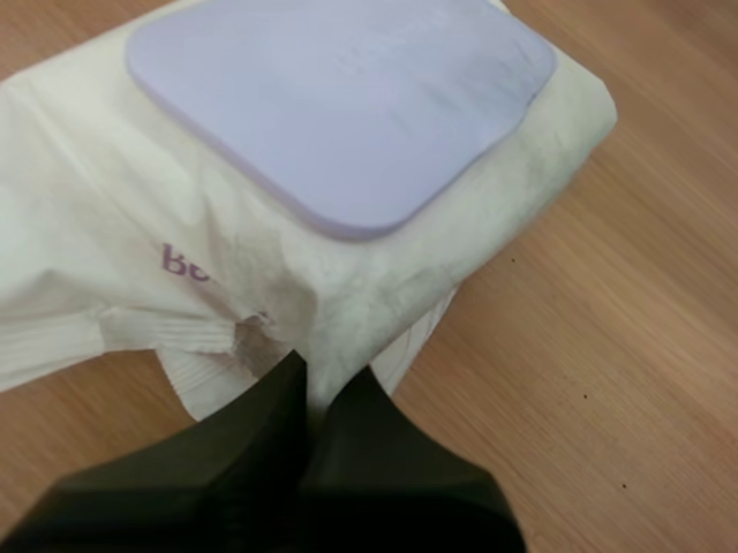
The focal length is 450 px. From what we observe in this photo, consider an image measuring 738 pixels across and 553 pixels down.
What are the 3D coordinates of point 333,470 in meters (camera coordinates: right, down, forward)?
(-0.006, 0.027, 0.061)

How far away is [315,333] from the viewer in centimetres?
9.4

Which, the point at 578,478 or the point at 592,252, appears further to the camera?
the point at 592,252

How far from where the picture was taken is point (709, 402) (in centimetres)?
19.6

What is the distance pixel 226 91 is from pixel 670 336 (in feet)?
0.700

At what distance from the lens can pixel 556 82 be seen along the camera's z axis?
0.143 metres

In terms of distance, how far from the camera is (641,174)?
25.9 centimetres

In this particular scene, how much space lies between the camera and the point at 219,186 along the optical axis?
0.306 ft

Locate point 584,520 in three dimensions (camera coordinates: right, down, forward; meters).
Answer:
(0.071, 0.085, 0.153)

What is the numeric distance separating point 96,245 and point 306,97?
0.059m

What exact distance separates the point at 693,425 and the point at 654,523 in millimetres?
50

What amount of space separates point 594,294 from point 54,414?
0.676 ft

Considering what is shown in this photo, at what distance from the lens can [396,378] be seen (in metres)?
0.156

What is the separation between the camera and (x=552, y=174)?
0.137 m

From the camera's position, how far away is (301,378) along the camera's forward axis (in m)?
0.100

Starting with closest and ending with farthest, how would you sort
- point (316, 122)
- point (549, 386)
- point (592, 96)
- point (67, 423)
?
point (316, 122), point (67, 423), point (592, 96), point (549, 386)

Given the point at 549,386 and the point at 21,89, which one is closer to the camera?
the point at 21,89

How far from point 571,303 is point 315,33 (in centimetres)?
15.1

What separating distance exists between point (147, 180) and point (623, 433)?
0.185 metres

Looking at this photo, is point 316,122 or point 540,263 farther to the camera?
point 540,263

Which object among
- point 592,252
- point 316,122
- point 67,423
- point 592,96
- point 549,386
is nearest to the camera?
point 316,122

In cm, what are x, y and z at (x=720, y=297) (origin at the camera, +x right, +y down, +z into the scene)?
(17.9, 1.2, 23.1)

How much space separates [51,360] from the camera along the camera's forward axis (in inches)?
4.82
